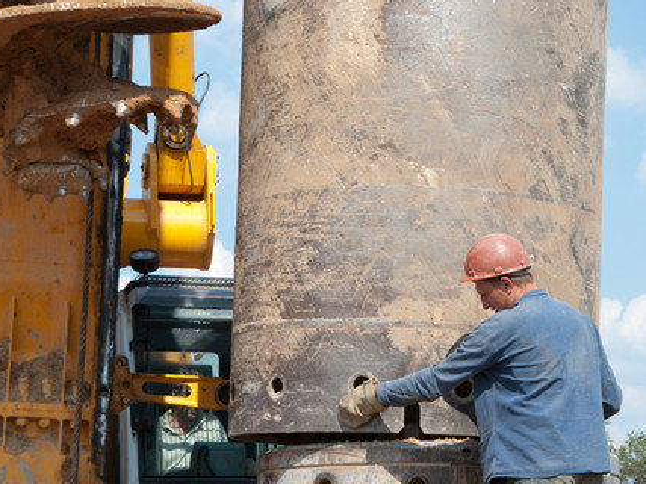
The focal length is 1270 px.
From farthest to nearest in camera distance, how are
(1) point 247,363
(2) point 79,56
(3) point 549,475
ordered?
(2) point 79,56 → (1) point 247,363 → (3) point 549,475

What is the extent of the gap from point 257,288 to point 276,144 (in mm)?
643

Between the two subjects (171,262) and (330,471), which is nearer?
(330,471)

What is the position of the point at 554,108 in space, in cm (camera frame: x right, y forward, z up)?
(102, 560, 59)

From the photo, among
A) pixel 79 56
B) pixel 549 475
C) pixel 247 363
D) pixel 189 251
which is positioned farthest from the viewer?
pixel 189 251

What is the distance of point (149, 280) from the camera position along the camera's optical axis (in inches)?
407

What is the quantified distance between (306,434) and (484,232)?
1163 mm

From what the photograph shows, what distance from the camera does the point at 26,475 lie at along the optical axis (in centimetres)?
682

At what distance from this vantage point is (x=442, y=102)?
213 inches

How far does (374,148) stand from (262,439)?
4.60ft

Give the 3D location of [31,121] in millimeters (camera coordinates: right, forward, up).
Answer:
(-1429, 6239, 589)

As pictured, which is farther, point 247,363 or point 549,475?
point 247,363

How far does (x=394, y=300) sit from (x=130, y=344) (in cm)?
459

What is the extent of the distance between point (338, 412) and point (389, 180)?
0.99m

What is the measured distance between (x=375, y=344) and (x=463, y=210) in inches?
26.5

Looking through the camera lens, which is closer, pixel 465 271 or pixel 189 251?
pixel 465 271

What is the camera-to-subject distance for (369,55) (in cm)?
549

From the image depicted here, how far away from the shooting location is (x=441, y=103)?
213 inches

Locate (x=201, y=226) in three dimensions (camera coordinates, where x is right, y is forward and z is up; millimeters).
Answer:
(-901, 9466, 118)

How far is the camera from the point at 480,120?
5425mm

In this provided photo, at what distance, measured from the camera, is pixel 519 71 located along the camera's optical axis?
5.52 m

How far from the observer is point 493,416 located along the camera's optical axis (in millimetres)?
4874

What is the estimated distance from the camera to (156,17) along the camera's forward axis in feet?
19.4
